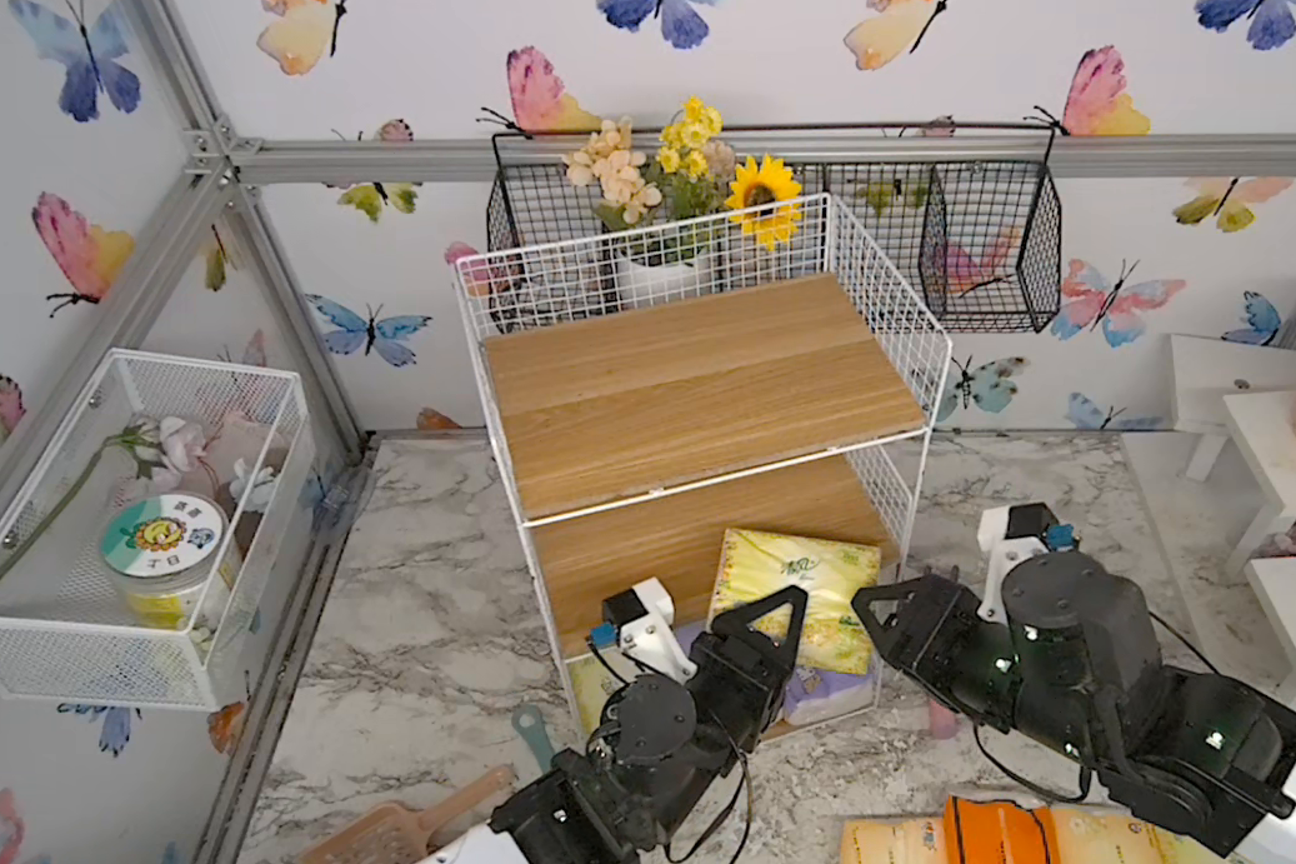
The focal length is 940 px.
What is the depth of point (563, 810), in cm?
59.2
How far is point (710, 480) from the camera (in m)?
0.644
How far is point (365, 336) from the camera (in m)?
1.149
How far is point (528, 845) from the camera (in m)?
0.562
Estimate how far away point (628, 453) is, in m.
0.648
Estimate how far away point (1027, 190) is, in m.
0.958
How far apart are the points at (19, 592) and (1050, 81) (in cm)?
96.5
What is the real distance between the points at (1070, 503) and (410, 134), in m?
0.852
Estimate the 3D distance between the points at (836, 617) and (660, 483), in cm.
16.7
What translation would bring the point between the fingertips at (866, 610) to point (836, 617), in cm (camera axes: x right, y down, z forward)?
-2.2, 0.4, -0.2
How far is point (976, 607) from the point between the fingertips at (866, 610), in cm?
10.6
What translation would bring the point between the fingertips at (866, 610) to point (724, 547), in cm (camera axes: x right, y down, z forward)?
-10.7, -4.6, 3.8
